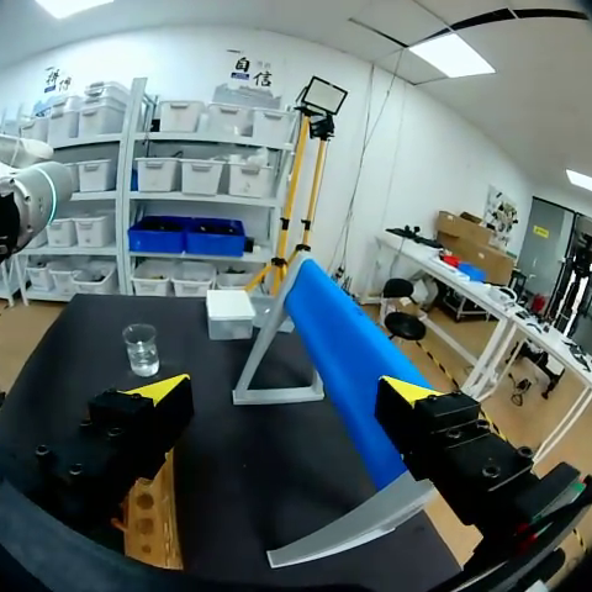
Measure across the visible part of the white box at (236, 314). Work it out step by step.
Real size ≈ 10.7 cm
Edge pixels: (207, 314), (255, 314)
Size in pixels = 255 - 207 = 48 px
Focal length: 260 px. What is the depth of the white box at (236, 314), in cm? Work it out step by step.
Depth = focal length × real size / size in pixels = 260 × 10.7 / 48 = 58.0 cm
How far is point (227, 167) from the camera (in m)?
1.58
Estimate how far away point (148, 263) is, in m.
1.97
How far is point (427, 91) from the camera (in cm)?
208.7
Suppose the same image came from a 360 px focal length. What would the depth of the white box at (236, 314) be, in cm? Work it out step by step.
Depth = focal length × real size / size in pixels = 360 × 10.7 / 48 = 80.2 cm
